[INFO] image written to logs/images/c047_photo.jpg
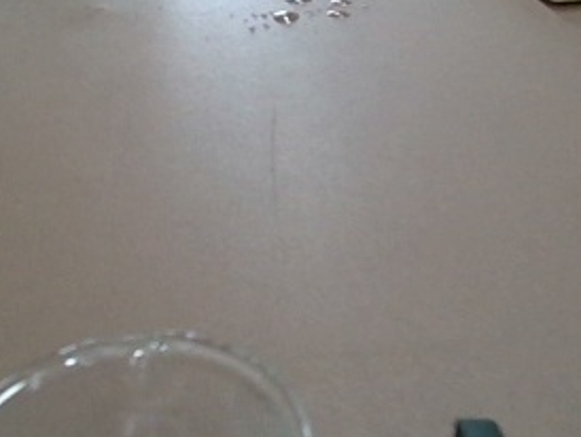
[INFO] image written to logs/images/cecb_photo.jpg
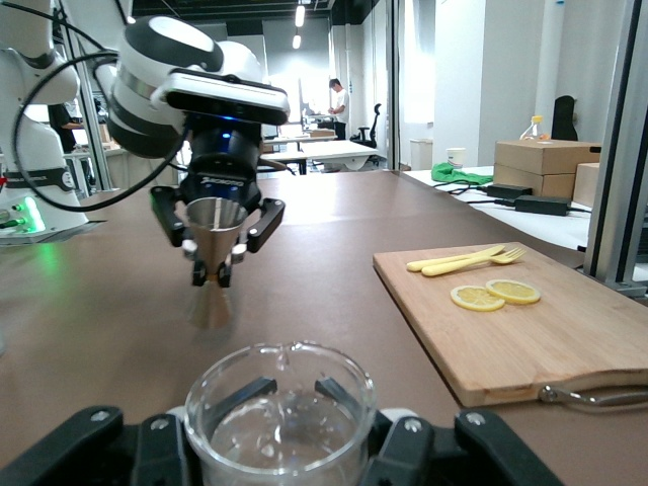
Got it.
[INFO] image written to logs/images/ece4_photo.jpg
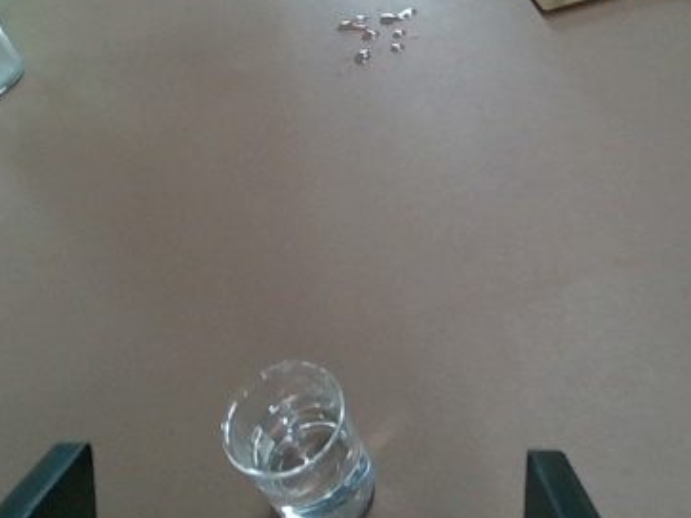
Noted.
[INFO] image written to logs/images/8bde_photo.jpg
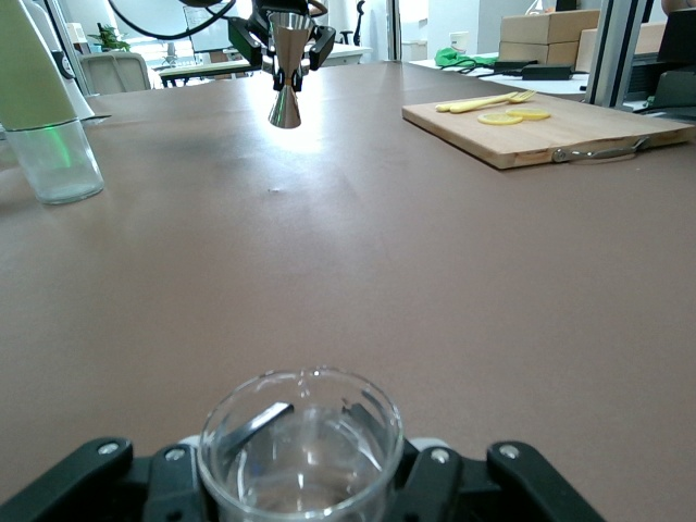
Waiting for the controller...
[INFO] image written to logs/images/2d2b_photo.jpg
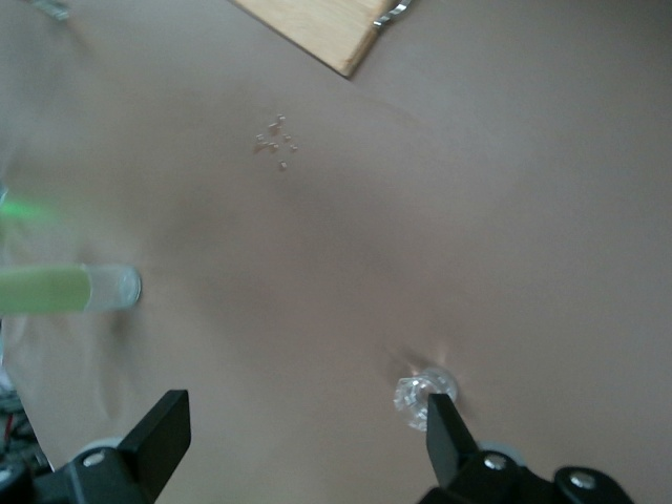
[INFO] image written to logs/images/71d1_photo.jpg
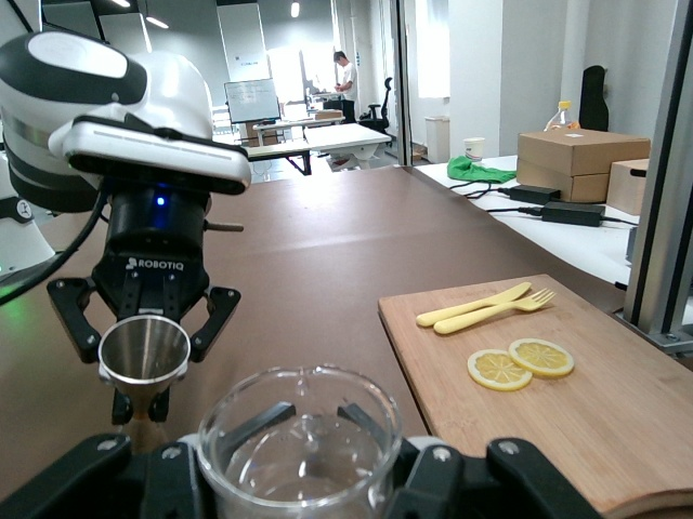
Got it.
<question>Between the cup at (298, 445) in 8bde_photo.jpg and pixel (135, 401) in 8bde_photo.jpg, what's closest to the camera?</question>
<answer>the cup at (298, 445) in 8bde_photo.jpg</answer>
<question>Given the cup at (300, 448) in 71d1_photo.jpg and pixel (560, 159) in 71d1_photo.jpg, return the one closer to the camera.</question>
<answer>the cup at (300, 448) in 71d1_photo.jpg</answer>
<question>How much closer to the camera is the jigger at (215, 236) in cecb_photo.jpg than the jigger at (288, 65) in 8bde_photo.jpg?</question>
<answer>18.4 centimetres</answer>
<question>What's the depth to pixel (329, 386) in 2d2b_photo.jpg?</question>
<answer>about 48.8 centimetres</answer>
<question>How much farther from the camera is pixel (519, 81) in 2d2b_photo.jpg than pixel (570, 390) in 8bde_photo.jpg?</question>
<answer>21.2 centimetres</answer>
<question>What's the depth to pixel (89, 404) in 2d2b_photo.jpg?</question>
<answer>about 73.3 centimetres</answer>
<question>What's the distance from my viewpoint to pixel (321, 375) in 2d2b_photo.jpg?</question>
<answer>about 49.3 centimetres</answer>
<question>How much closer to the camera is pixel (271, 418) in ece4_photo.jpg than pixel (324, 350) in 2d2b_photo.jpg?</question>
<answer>14.3 centimetres</answer>
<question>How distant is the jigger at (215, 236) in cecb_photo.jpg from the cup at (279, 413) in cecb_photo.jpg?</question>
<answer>about 17.9 centimetres</answer>
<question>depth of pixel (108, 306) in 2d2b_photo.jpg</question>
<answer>about 64.3 centimetres</answer>
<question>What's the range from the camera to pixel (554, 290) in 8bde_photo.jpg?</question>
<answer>about 24.9 centimetres</answer>
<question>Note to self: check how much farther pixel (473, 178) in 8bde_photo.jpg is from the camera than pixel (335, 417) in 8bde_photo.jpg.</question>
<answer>about 27.9 centimetres</answer>
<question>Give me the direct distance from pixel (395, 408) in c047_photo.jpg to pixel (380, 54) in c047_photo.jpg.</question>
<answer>about 21.2 centimetres</answer>
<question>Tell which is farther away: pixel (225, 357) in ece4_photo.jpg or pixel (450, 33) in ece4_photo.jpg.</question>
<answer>pixel (450, 33) in ece4_photo.jpg</answer>
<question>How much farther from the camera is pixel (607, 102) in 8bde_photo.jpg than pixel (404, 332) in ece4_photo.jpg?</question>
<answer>25.0 centimetres</answer>
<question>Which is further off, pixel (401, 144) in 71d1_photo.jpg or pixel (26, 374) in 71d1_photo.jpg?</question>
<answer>pixel (401, 144) in 71d1_photo.jpg</answer>
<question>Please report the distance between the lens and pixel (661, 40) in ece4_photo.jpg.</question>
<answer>about 46.7 centimetres</answer>
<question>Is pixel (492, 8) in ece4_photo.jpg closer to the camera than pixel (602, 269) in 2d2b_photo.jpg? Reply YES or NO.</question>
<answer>NO</answer>
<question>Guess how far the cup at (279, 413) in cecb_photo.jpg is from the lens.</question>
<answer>about 13.5 centimetres</answer>
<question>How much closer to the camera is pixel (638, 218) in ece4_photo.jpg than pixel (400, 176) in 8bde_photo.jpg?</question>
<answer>7.7 centimetres</answer>
